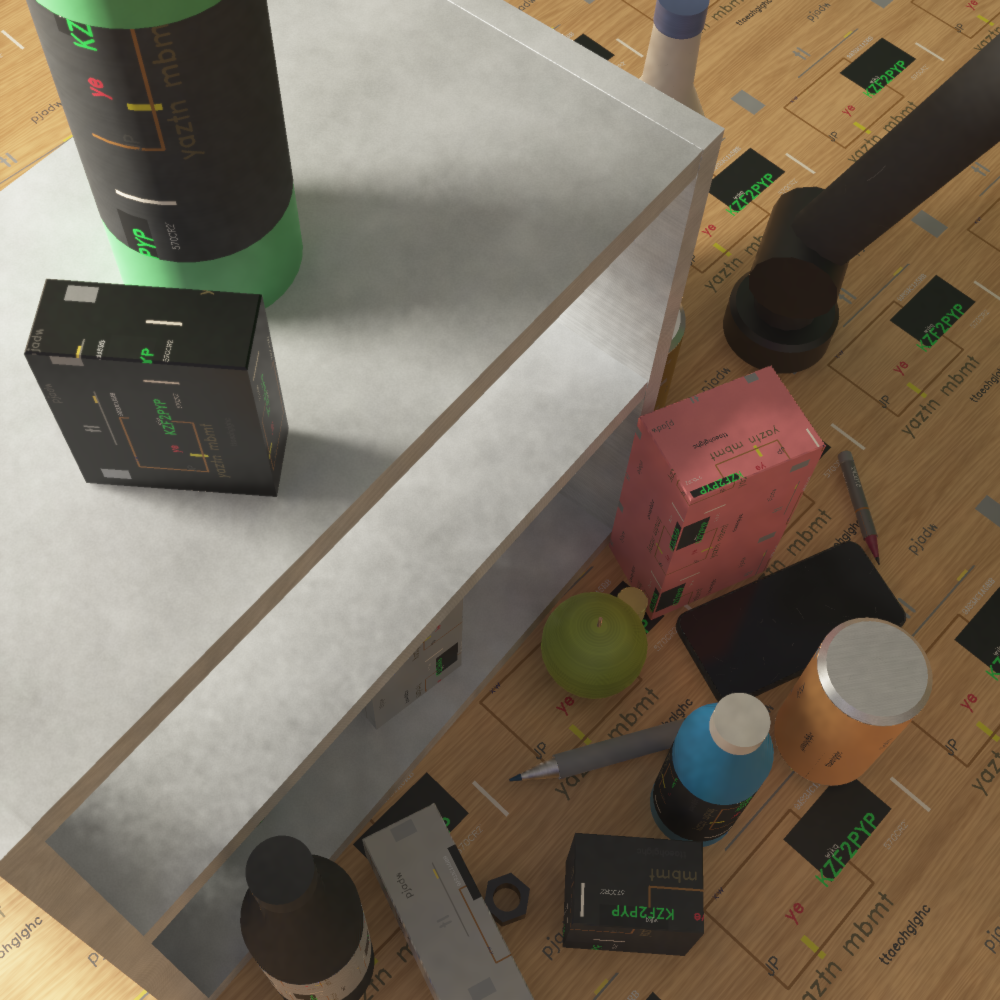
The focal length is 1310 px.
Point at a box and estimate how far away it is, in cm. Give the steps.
Location: (633, 894)
Endpoints: (565, 889), (703, 899)
Span in pixels = sqrt((703 - 565)**2 + (899 - 889)**2) = 138 px
Actual span ~ 7.8 cm
Depth = focal length * actual span / span in pixels = 1310 * 7.8 / 138 = 74.0 cm
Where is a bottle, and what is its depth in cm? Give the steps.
Location: (713, 769)
Endpoints: (671, 747), (757, 790)
Span in pixels = sqrt((757 - 671)**2 + (790 - 747)**2) = 96 px
Actual span ~ 5.2 cm
Depth = focal length * actual span / span in pixels = 1310 * 5.2 / 96 = 71.0 cm
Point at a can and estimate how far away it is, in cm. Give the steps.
Location: (852, 700)
Endpoints: (809, 663), (893, 740)
Span in pixels = sqrt((893 - 809)**2 + (740 - 663)**2) = 114 px
Actual span ~ 6.5 cm
Depth = focal length * actual span / span in pixels = 1310 * 6.5 / 114 = 74.7 cm
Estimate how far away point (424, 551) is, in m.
0.69
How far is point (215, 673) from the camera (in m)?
0.65
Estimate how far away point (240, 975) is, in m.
0.77
